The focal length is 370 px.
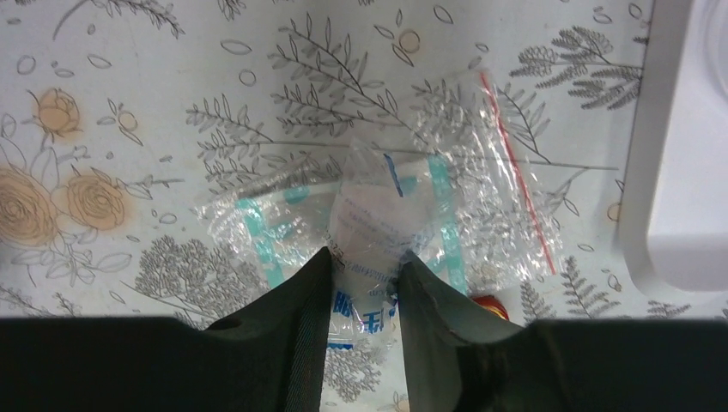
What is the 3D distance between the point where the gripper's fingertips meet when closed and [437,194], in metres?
0.038

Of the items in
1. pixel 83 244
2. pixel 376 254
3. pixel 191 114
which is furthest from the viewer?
pixel 83 244

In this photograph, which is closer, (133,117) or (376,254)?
(376,254)

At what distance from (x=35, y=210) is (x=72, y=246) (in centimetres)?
2.2

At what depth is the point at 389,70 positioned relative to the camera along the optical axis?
136mm

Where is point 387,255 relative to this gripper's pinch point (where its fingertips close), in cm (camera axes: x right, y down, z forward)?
(0.8, -0.3, -2.1)

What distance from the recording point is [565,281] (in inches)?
6.40

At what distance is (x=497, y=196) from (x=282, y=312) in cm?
10.3

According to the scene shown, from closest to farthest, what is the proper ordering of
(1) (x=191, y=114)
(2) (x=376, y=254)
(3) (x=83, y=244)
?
(2) (x=376, y=254) < (1) (x=191, y=114) < (3) (x=83, y=244)

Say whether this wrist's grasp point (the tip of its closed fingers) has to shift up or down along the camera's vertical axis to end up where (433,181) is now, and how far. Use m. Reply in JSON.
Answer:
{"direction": "up", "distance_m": 0.030}

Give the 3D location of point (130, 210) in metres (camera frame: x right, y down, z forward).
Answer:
(-0.107, 0.000, 0.166)

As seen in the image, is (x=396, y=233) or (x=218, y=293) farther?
(x=218, y=293)

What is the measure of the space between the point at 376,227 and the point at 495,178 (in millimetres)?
56

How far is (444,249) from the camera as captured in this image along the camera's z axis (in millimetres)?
160

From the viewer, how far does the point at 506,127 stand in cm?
14.1

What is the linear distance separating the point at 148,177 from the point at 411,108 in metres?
0.116

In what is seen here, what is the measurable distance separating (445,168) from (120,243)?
153 millimetres

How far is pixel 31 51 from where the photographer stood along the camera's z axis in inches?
5.65

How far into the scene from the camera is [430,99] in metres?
0.139

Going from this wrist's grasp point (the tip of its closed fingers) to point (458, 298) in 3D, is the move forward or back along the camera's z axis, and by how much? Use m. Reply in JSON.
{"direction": "back", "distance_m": 0.056}

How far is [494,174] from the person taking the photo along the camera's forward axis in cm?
14.8

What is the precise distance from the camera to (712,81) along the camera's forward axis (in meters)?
0.112

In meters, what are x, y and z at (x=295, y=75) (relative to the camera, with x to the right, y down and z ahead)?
(-0.027, -0.051, 0.140)

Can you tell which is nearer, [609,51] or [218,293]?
[609,51]

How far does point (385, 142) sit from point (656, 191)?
0.097 meters

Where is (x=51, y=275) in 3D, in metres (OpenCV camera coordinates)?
(-0.158, 0.033, 0.183)

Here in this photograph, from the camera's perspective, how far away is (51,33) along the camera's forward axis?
14.1cm
